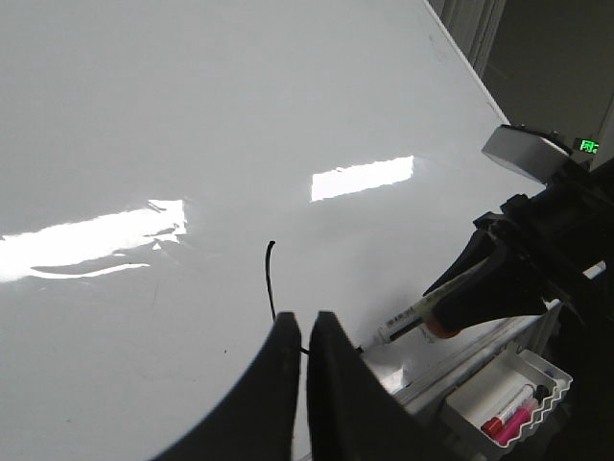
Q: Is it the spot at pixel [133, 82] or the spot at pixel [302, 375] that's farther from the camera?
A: The spot at pixel [133, 82]
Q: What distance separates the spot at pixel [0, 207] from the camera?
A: 26.3 cm
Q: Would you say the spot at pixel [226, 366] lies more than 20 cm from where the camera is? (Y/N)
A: Y
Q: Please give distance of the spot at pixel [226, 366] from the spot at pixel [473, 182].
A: 44.6 cm
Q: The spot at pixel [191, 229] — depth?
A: 32.8 cm
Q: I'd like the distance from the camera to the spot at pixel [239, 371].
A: 29.4 cm
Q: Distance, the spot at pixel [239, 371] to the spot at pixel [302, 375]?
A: 4.6 cm
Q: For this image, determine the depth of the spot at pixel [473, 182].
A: 62.3 cm
